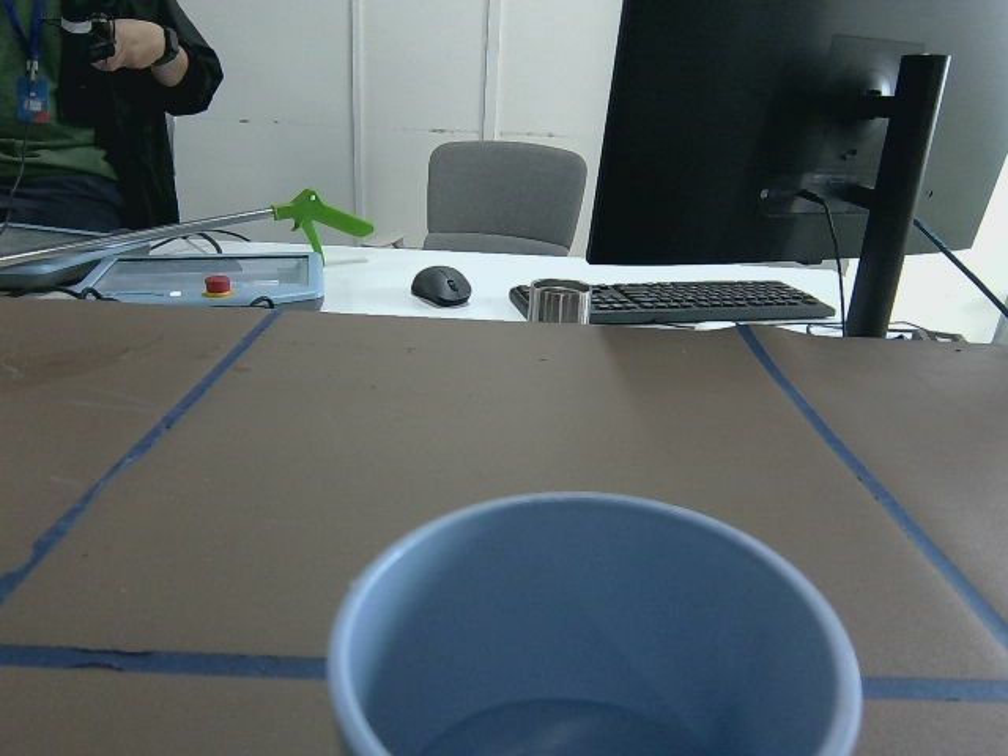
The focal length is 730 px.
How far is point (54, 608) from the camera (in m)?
0.28
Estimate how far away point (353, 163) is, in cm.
240.8
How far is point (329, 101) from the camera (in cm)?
233.5
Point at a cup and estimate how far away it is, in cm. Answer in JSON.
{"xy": [544, 622], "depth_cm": 16.0}
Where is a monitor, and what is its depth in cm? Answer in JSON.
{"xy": [747, 103], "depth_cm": 65.8}
